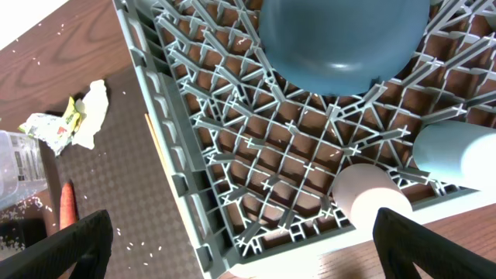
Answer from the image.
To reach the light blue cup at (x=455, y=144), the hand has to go right.
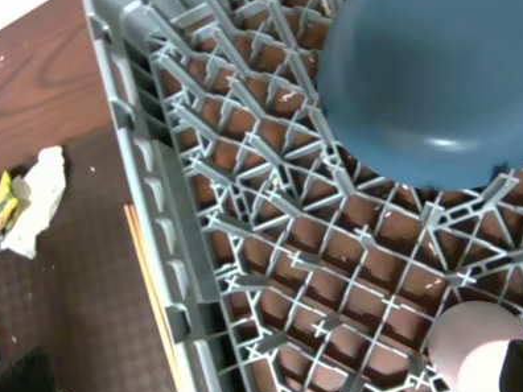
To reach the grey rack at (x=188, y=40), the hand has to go left.
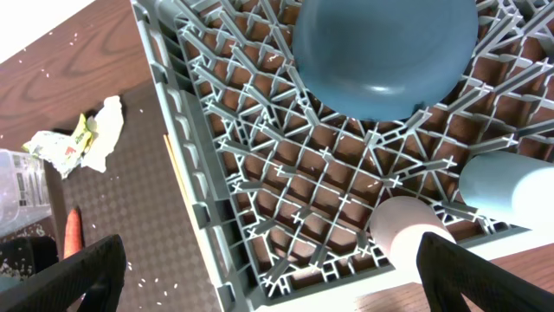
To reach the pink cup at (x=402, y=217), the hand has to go right.
